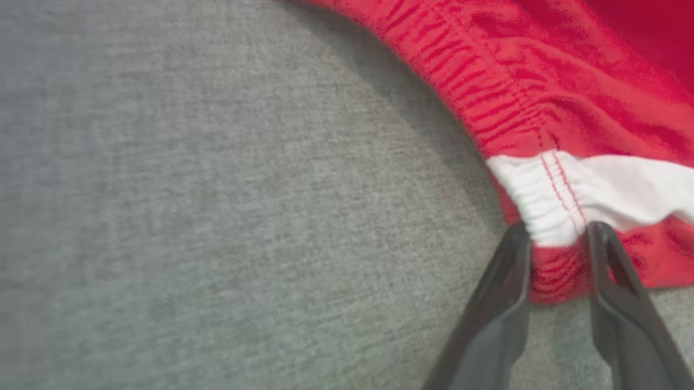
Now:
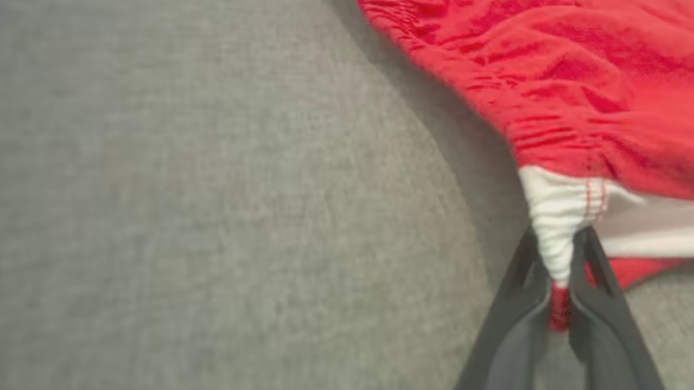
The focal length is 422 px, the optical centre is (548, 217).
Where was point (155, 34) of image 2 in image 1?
out of view
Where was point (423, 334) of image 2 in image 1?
[107, 58]
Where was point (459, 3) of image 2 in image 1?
out of view
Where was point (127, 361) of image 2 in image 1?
out of view
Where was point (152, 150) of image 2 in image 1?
out of view
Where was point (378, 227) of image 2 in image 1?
out of view
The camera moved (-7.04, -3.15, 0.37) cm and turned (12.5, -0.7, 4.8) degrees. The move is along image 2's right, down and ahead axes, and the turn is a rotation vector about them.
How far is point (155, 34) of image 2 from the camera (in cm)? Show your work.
Same point in image 1: out of view, so can't triangulate
Estimated depth ≈ 11.9 cm
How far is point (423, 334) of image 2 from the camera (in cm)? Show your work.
Same point in image 1: (107, 58)
Lens distortion: too large to triangulate
Estimated depth ≈ 8.7 cm
